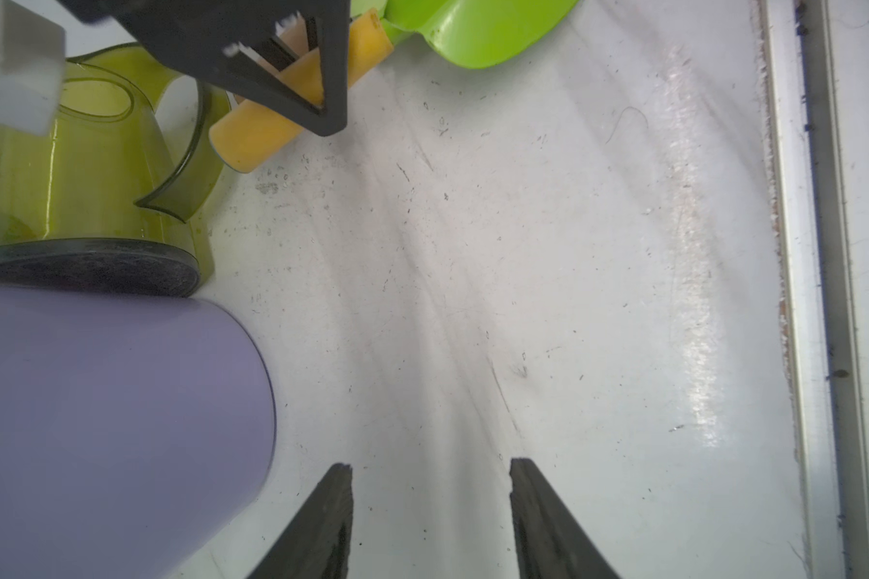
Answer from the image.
(1) If this image were rotated 180 degrees, on which side of the pale green trowel near column 479, row 30 would the olive watering can near column 68, row 208 be, left or right? Format: JSON
Solution: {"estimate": "right"}
(2) If the camera pans left, does the olive watering can near column 68, row 208 leave the frame later or earlier than whatever is at the centre right now? Format: JSON
Solution: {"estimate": "later"}
